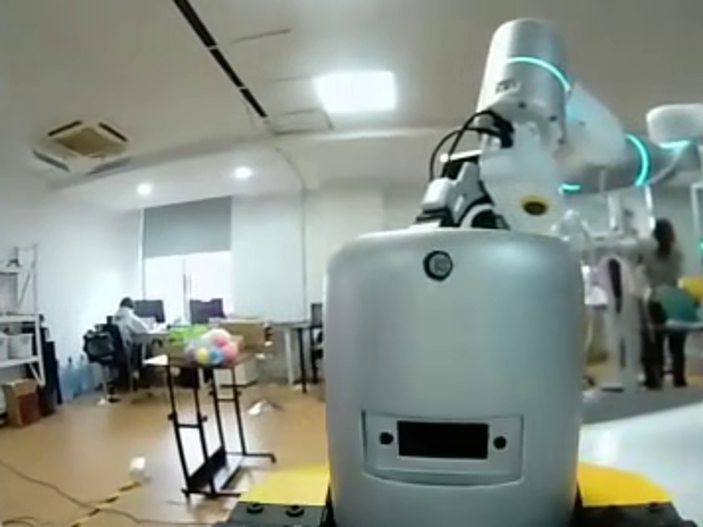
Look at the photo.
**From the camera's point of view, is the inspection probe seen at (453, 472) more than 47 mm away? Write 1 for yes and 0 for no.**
1

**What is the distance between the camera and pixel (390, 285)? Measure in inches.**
It's about 2.7 in away.

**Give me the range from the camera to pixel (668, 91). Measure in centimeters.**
Estimated at 258.9 cm.

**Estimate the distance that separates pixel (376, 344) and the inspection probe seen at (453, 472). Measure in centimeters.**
2.5 cm or so.

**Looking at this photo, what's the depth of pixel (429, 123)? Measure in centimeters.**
384.1 cm or so.

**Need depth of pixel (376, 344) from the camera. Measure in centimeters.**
About 6.9 cm.

